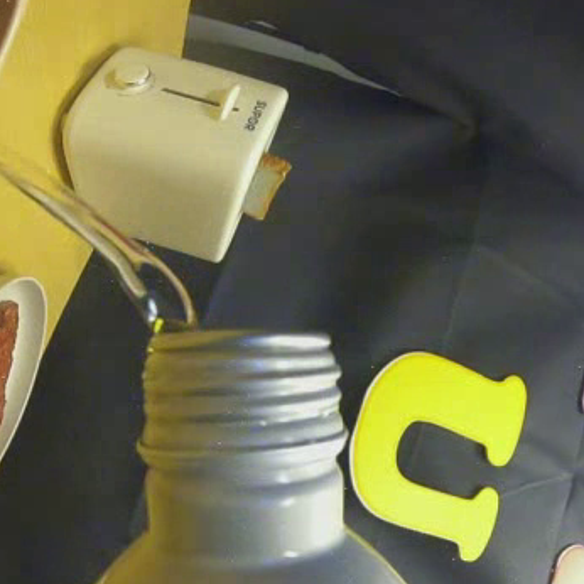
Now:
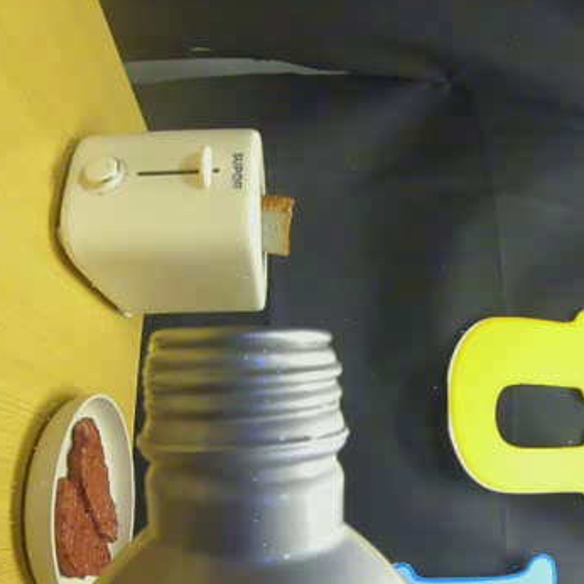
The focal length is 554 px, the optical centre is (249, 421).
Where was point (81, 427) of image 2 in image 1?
[1, 308]
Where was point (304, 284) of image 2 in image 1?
[265, 258]
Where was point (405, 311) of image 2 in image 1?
[348, 320]
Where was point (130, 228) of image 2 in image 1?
[132, 134]
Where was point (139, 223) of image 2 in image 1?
[142, 132]
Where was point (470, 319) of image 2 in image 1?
[404, 348]
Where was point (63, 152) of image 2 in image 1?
[102, 51]
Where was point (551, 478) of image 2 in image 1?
[431, 520]
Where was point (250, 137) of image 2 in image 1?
[279, 93]
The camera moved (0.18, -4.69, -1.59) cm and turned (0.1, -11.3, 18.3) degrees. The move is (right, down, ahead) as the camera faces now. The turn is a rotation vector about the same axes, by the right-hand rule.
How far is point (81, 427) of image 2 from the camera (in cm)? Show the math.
Match in image 1: (1, 308)
Lens distortion: too large to triangulate
Estimated depth ≈ 41.8 cm
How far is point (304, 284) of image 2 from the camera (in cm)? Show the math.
Match in image 1: (265, 258)
Lens distortion: too large to triangulate
Estimated depth ≈ 79.3 cm
